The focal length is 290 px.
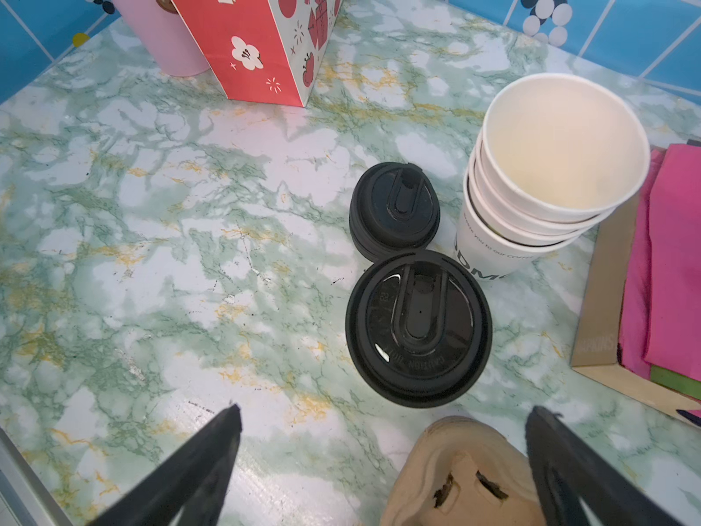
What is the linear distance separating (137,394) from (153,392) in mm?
15

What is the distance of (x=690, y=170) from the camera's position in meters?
0.231

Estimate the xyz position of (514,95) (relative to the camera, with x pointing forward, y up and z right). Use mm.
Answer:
(164, 95, 99)

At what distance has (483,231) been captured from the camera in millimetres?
192

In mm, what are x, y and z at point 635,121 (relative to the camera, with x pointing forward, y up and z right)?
(143, 73, 157)

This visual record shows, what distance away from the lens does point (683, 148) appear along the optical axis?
0.234m

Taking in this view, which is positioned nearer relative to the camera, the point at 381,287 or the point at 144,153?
the point at 381,287

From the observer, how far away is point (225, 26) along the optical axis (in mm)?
325

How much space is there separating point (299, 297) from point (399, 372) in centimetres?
17.2

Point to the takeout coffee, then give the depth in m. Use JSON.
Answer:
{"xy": [419, 328], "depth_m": 0.162}

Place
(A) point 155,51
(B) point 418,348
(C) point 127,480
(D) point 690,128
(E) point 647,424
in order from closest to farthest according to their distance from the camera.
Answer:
(B) point 418,348 < (E) point 647,424 < (C) point 127,480 < (D) point 690,128 < (A) point 155,51

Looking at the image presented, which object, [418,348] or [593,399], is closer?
[418,348]

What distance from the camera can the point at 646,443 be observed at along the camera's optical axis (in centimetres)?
22.2

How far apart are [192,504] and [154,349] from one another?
0.910ft

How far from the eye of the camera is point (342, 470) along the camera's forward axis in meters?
0.254

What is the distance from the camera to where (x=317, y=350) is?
0.289 meters

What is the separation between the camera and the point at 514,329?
0.875ft

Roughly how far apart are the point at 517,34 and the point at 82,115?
0.616m
